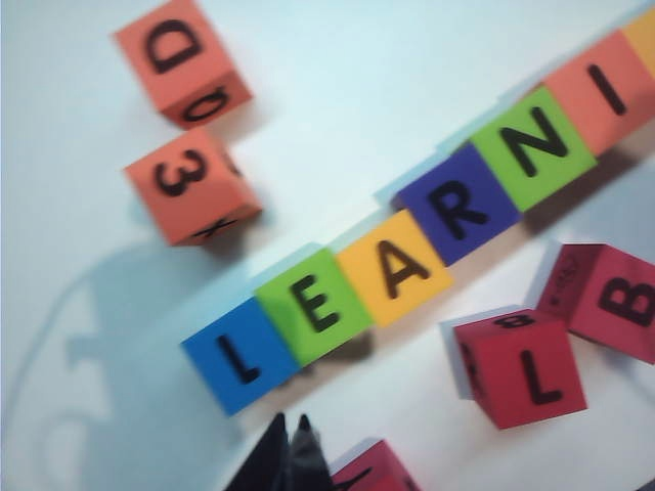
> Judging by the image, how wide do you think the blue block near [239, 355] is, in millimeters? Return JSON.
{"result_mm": 48}
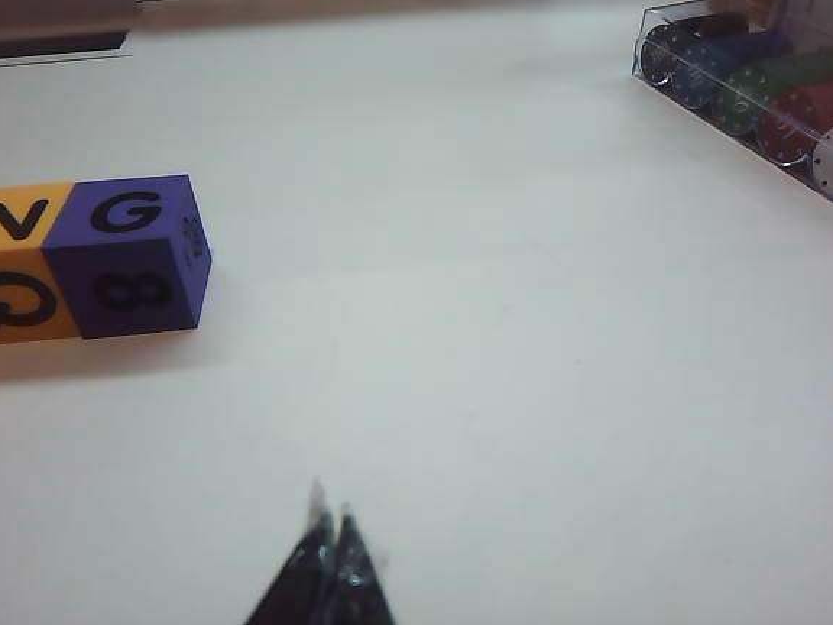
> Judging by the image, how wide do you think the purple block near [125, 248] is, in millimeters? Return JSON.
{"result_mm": 70}
